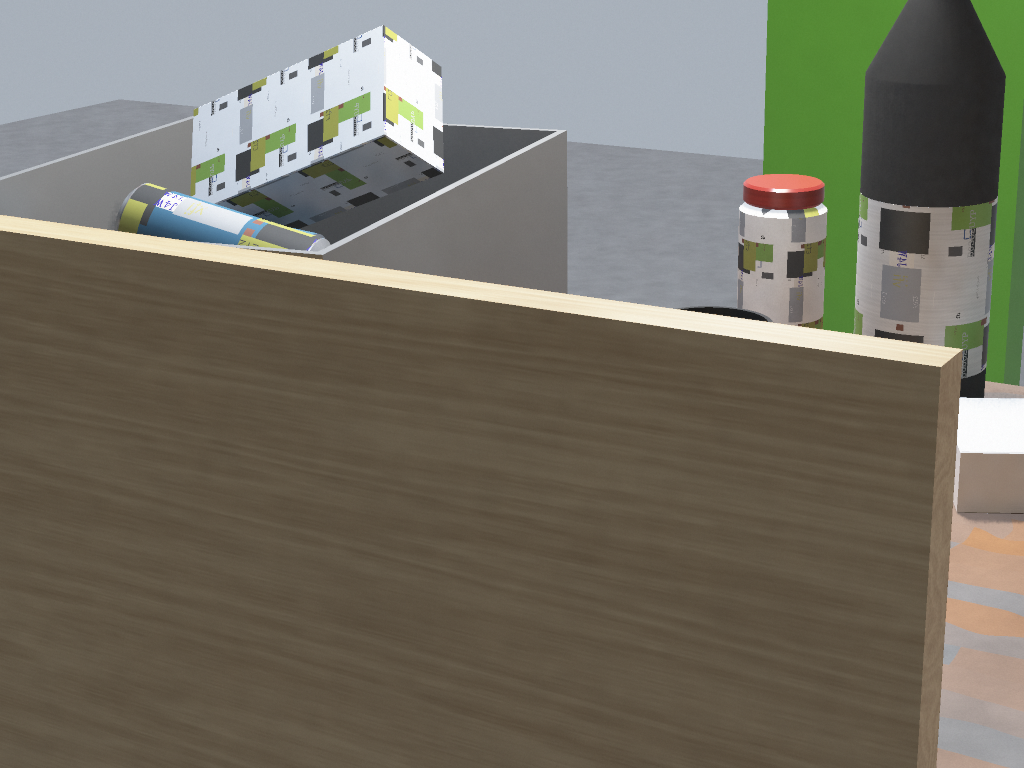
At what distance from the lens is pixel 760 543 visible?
1.902ft

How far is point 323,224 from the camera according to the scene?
1.462m

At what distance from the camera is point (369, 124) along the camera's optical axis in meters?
1.214

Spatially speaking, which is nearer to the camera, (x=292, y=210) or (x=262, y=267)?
(x=262, y=267)

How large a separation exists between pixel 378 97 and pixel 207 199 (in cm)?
15.2

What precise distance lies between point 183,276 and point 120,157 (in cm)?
71.3

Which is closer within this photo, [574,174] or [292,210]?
[292,210]

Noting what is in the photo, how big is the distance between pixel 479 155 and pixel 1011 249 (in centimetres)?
133.4

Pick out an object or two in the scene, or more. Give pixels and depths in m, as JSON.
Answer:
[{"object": "jar", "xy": [783, 249], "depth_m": 1.318}]

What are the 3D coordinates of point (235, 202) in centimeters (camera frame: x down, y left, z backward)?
(-12.4, 18.9, -127.8)

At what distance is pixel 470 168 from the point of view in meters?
1.403

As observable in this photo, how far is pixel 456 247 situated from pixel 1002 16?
1484mm

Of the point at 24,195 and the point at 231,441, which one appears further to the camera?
the point at 24,195

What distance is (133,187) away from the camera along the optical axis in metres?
1.375

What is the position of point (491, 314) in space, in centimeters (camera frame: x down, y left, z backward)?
(-2.3, 0.7, -60.8)

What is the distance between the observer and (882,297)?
1.211 m

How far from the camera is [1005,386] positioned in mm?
1329

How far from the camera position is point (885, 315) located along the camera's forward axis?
47.74 inches
